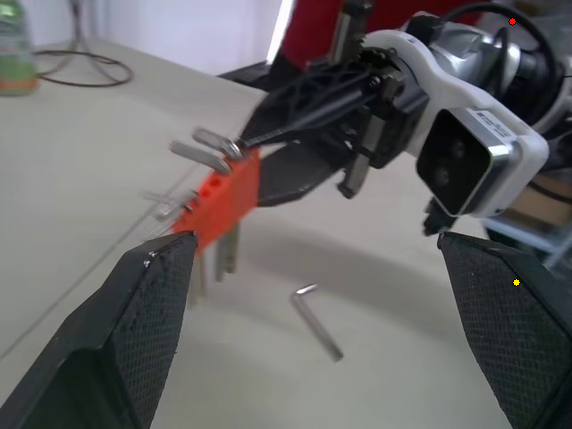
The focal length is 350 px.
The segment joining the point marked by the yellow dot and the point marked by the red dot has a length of 22.4 cm.
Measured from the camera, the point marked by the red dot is 21.8 cm away.
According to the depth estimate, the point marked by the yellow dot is 6.9 cm from the camera.
